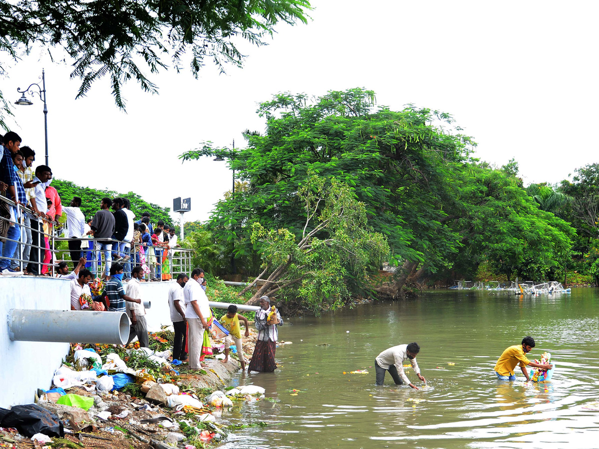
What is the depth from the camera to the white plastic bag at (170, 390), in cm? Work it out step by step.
Opposite edges: (159, 384), (179, 391)
True size across the view ~ 32.8 cm
Apparent size = sqrt((179 - 159)**2 + (391 - 384)**2) = 21 px
Focal length ~ 560 px
Distance = focal length * true size / apparent size = 560 * 32.8 / 21 = 874.7 cm
